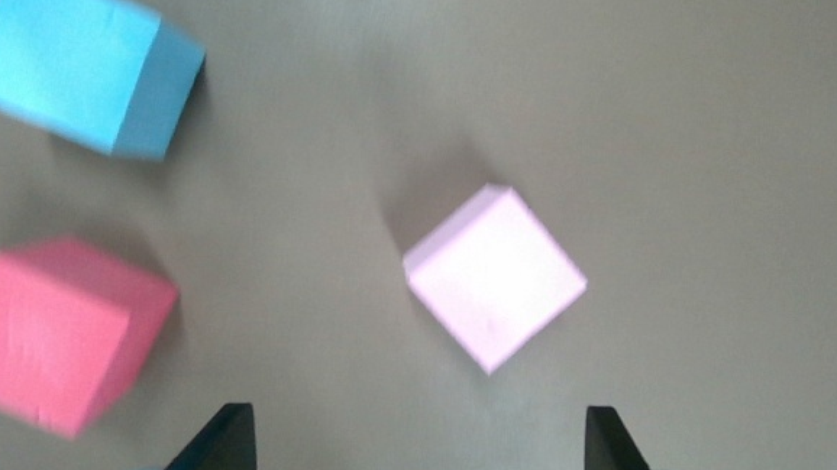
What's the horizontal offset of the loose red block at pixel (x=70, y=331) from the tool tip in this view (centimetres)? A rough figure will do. left by 16 centimetres
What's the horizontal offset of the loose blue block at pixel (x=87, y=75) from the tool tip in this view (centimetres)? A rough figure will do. left by 14 centimetres
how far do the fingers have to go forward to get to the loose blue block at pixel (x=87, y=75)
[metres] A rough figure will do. 0.08 metres
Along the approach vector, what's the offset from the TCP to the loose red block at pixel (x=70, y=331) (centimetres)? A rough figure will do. 8 centimetres
